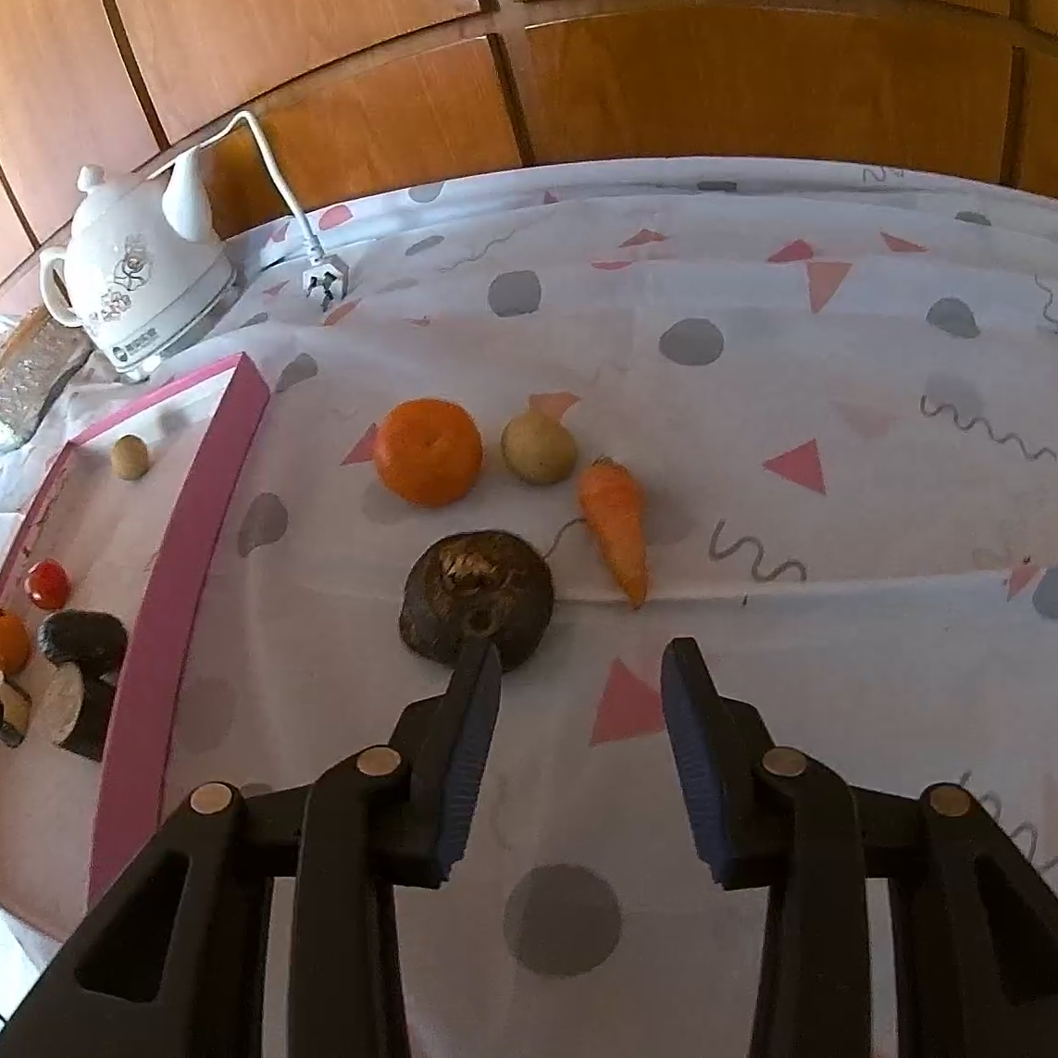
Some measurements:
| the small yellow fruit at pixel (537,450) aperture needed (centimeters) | 2.9 |
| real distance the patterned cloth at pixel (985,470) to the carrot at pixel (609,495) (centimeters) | 15.1 |
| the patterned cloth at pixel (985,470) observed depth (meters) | 0.184 |
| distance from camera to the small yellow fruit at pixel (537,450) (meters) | 0.204 |
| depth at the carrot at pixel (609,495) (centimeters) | 18.7 |
